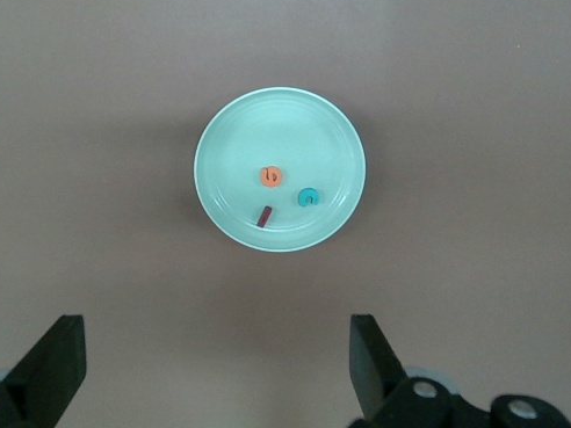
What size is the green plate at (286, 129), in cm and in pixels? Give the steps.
Actual span ≈ 19.5 cm
Opposite edges: (220, 228), (338, 110)
Span in the image = √((338 − 220)² + (228 − 110)²) = 167 px
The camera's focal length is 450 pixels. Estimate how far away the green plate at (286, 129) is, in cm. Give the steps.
Depth = focal length × actual span ÷ span in the image = 450 × 19.5 ÷ 167 = 52.5 cm
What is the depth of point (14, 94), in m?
0.536
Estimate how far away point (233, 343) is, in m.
0.600
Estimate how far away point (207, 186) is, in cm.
53.2
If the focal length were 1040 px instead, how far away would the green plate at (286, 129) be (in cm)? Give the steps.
Depth = focal length × actual span ÷ span in the image = 1040 × 19.5 ÷ 167 = 121.4 cm
